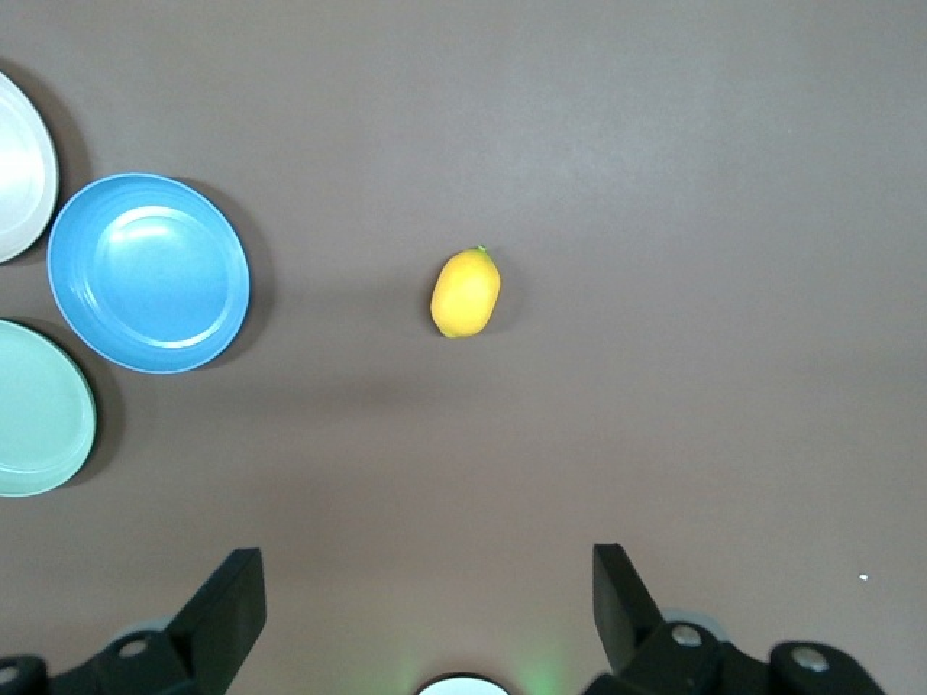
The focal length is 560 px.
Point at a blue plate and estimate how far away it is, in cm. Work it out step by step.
Position in the image: (149, 281)
Opposite edges: (49, 273), (248, 273)
Apparent size = 248 − 49 = 199 px
True size ≈ 19.6 cm
Distance from the camera = focal length × true size / apparent size = 560 × 19.6 / 199 = 55.2 cm
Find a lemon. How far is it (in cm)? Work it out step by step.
Position in the image: (468, 283)
Opposite edges: (451, 336), (481, 247)
Apparent size = √((481 − 451)² + (336 − 247)²) = 94 px
True size ≈ 8.9 cm
Distance from the camera = focal length × true size / apparent size = 560 × 8.9 / 94 = 53.0 cm
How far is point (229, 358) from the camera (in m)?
0.600
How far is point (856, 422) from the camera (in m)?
0.611
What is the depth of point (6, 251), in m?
0.554
